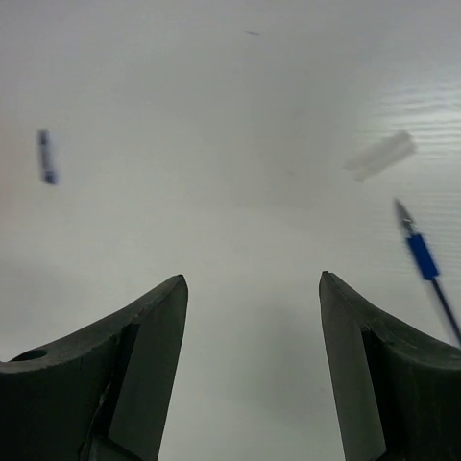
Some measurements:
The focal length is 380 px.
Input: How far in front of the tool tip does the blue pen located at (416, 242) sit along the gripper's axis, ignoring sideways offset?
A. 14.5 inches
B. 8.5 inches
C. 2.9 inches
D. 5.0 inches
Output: C.
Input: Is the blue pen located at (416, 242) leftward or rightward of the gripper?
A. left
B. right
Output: B.
